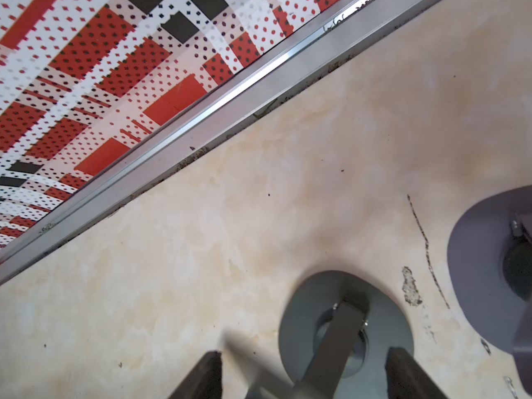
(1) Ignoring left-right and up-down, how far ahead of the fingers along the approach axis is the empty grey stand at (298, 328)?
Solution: Roughly 7.7 cm.
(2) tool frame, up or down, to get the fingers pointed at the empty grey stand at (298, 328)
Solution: Down.
